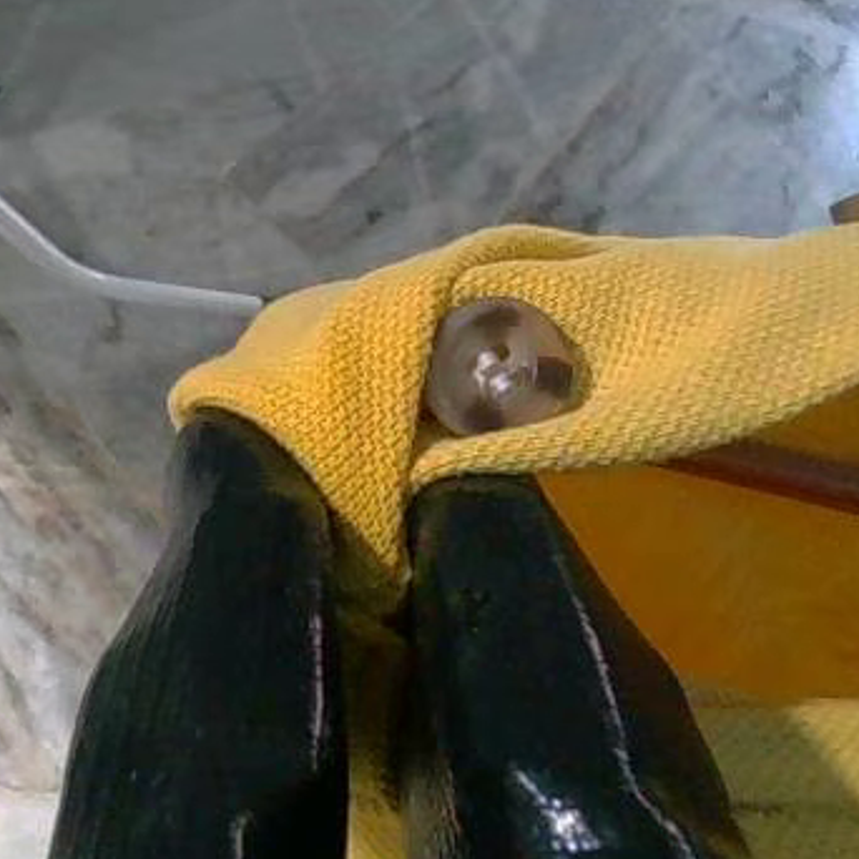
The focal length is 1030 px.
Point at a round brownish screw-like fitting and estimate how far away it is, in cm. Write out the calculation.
Position in the image: (503, 367)
Endpoints: (428, 366), (581, 366)
Apparent size = 581 - 428 = 153 px
Actual size: about 1.2 cm
Distance from the camera = focal length * actual size / apparent size = 1030 * 1.2 / 153 = 8.1 cm
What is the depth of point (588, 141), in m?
1.278
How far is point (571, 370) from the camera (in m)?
0.080
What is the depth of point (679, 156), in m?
1.265
